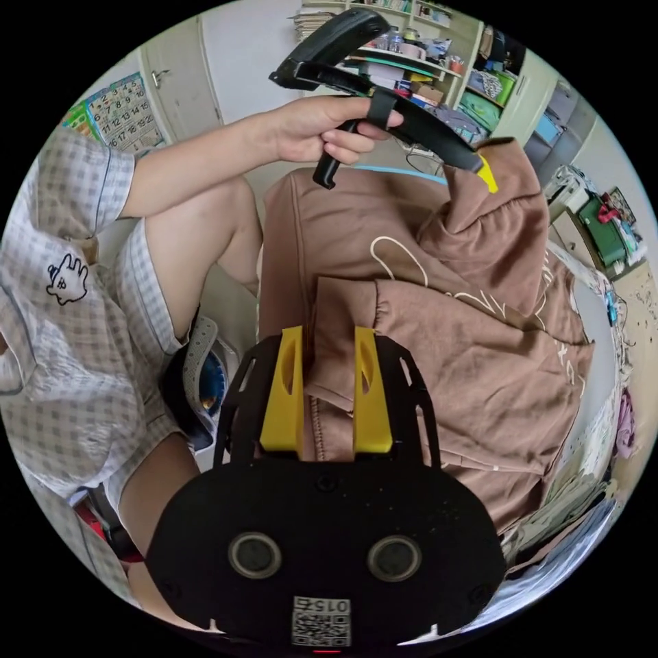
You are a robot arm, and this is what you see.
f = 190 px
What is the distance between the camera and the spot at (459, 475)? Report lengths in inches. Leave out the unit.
6.7

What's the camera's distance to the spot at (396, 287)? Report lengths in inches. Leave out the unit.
8.2

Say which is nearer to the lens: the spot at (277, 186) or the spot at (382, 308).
spot at (382, 308)

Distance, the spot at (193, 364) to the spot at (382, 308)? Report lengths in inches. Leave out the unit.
18.0

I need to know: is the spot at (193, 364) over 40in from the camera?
no

